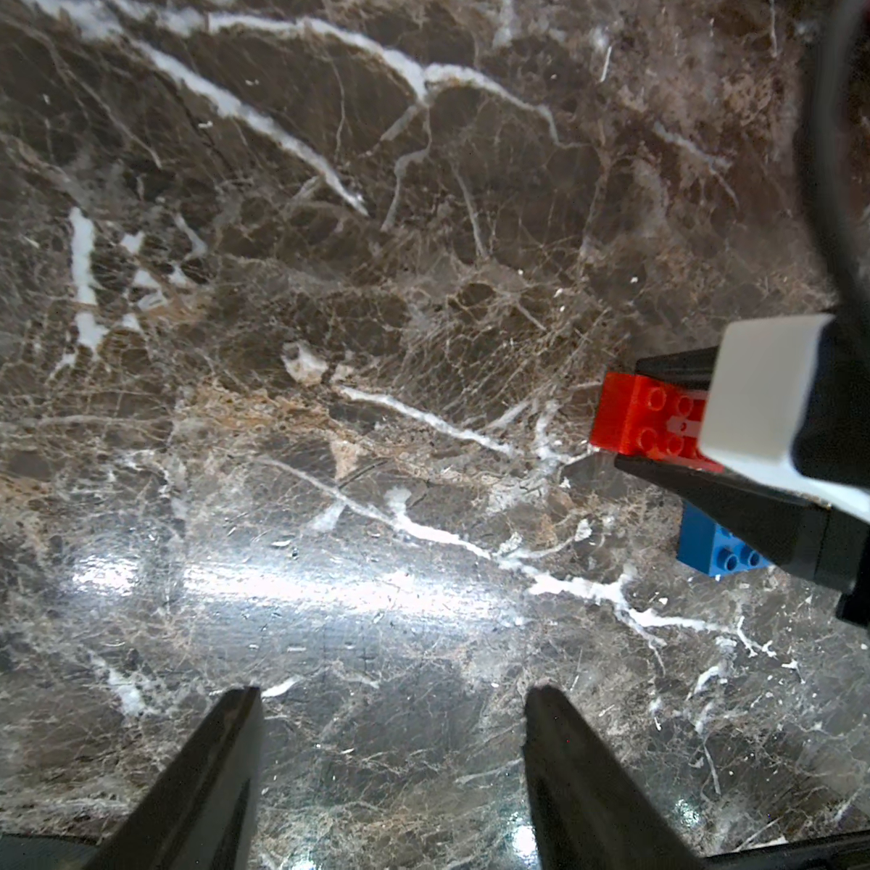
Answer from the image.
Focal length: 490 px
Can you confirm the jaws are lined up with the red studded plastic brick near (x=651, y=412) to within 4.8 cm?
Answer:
no
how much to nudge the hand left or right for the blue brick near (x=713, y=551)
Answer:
15.7 cm to the right
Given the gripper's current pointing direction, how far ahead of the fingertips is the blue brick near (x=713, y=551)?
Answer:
12.5 cm
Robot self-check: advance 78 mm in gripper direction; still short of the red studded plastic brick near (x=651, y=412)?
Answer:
yes
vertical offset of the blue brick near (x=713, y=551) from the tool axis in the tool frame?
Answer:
6.6 cm down
